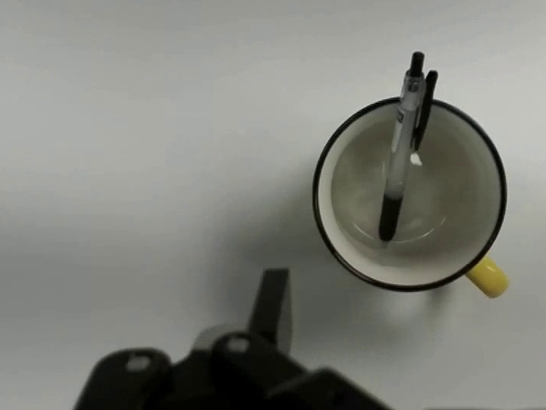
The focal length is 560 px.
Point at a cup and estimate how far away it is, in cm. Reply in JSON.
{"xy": [454, 206], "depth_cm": 33.4}
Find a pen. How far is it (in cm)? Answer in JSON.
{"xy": [413, 85], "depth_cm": 24.9}
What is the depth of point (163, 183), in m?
0.360
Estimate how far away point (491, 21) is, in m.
0.349
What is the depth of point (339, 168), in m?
0.312
